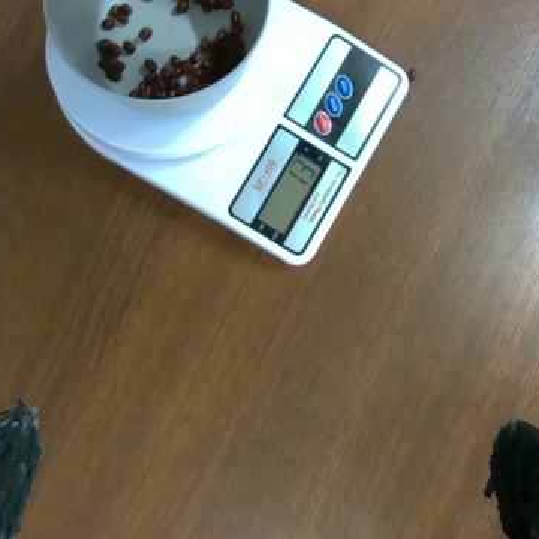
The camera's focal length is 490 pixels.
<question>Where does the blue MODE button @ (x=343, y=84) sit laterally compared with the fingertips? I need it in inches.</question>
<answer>Right by 1.8 inches.</answer>
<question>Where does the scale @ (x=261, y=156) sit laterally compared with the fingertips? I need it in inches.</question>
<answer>Left by 0.3 inches.</answer>
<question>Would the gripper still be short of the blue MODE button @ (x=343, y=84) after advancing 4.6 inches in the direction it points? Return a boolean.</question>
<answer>True</answer>
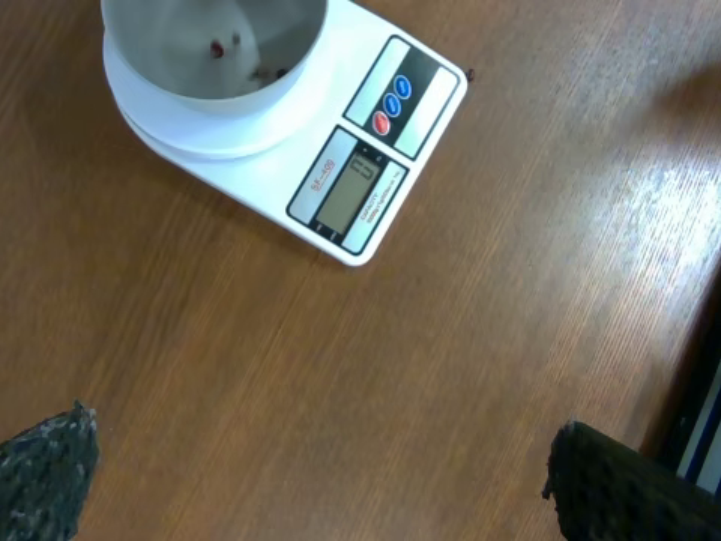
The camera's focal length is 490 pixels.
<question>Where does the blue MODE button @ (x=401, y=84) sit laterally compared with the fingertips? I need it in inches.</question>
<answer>Right by 1.8 inches.</answer>
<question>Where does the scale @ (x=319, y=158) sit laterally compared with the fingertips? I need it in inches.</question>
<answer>Left by 0.3 inches.</answer>
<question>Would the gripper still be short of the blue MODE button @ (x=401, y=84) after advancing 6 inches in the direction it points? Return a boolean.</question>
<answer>True</answer>
